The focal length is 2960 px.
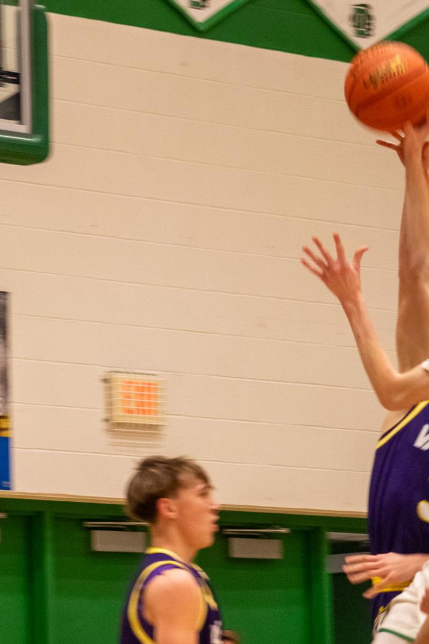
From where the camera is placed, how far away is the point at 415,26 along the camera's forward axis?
770 inches

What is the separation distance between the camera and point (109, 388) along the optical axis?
16931 mm

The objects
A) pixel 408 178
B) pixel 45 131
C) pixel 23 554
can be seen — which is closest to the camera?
pixel 408 178

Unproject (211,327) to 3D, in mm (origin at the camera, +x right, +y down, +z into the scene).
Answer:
(-19, 33, 17682)

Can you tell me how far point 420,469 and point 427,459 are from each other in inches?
3.0

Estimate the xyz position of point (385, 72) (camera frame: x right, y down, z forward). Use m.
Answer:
(0.62, -0.91, 10.83)

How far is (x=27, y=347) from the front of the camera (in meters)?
16.6

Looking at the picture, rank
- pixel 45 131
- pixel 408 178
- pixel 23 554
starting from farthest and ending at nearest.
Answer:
pixel 23 554 > pixel 45 131 > pixel 408 178

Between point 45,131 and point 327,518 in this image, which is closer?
point 45,131

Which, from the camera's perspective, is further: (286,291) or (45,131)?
(286,291)

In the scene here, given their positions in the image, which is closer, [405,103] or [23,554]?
[405,103]

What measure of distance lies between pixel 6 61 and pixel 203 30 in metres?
5.19

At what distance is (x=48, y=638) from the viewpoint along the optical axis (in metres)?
16.1

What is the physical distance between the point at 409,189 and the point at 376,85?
548 mm

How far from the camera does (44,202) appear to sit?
55.8 feet

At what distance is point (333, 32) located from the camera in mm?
19026

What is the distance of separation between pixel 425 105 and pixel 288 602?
7260 mm

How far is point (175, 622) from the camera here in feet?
30.0

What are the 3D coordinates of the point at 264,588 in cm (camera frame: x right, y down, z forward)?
(30, 159, 1764)

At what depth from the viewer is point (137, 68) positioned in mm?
17754

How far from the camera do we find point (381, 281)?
61.8ft

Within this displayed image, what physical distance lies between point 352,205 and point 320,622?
2.82 m

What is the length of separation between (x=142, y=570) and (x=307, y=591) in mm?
8396
